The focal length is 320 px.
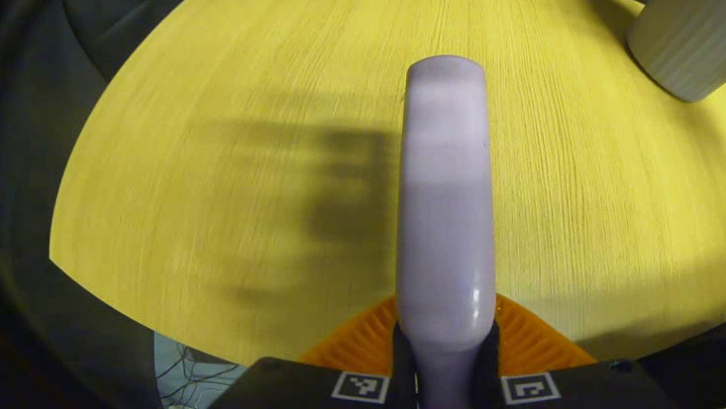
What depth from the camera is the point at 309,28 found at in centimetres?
32.5

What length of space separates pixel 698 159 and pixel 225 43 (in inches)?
25.12

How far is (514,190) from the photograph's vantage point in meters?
0.246

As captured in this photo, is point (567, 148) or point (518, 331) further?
point (567, 148)

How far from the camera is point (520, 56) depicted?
29.0 cm

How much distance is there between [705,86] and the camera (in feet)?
0.651

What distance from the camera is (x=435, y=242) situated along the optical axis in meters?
0.107

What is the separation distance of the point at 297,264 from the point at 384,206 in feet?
0.288

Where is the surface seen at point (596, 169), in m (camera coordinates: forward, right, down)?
(0.242, 0.222, -0.030)

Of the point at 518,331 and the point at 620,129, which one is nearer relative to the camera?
the point at 518,331

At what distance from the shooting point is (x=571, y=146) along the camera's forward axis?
0.252m

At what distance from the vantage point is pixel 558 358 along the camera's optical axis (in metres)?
0.078

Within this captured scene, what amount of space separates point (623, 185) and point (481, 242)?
248mm

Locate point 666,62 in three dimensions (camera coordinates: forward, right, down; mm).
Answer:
(224, 381, -195)

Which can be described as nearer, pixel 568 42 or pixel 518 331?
pixel 518 331

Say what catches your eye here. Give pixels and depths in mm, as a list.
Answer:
- bin (700,39): 151 mm
- small broom (445,187): 109 mm

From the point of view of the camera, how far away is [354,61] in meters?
0.301

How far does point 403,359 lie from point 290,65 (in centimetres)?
32.1
